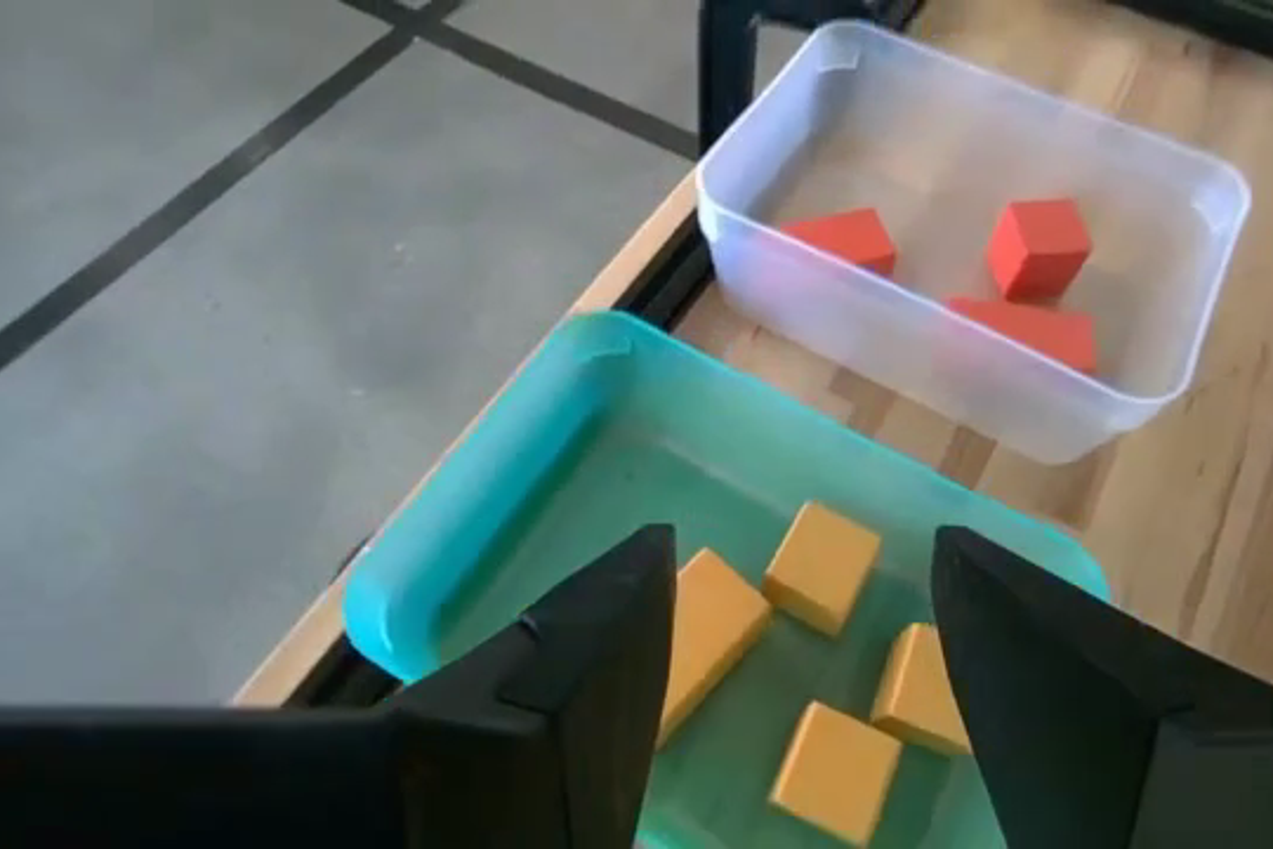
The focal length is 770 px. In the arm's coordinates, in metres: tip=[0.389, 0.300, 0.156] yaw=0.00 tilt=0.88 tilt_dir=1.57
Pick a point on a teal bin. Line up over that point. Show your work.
Teal bin: at (498, 510)
Going straight down, the gripper lands at: (778, 741)
Offset right in the picture ≈ -0.095 m
Offset up in the picture ≈ 0.068 m
Picture right, in the arm's axes = (cos(yaw), sin(yaw)) = (cos(0.00), sin(0.00)) = (1.000, 0.000)
Picture up, in the arm's axes = (-sin(yaw), cos(yaw)) = (0.000, 1.000)
Move = offset right · picture right + offset up · picture up = -0.095 · (1.000, 0.000) + 0.068 · (0.000, 1.000) = (-0.095, 0.068) m
Goal = tip + move = (0.389, 0.300) + (-0.095, 0.068) = (0.294, 0.368) m
Length of the move = √((-0.095)² + 0.068²) = 0.117 m
Lined up already (within 0.02 m)? 0.117 ≥ 0.02, so no
